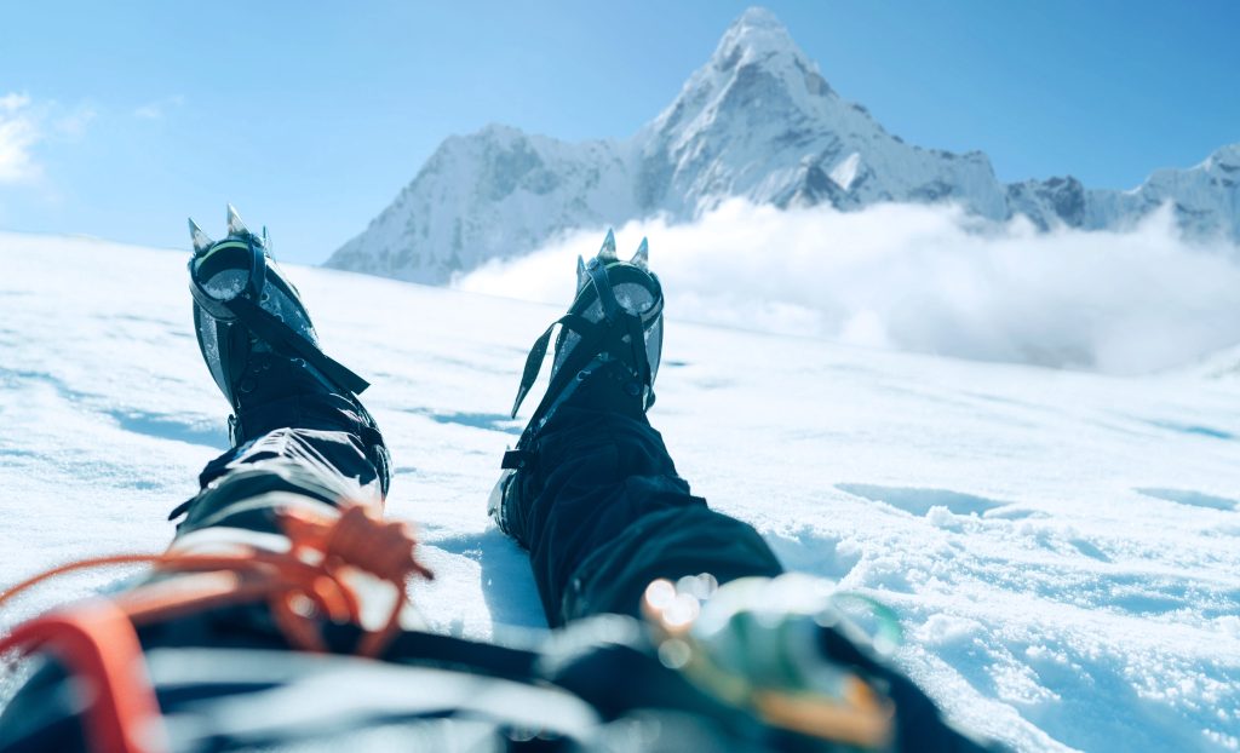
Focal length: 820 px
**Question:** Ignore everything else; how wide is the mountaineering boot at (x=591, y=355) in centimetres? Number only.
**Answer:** 11.9

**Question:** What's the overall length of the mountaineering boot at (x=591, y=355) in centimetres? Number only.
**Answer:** 30.0

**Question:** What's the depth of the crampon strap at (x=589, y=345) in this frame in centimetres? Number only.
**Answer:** 76.5

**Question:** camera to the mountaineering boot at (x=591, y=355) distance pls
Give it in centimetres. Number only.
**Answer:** 75.4

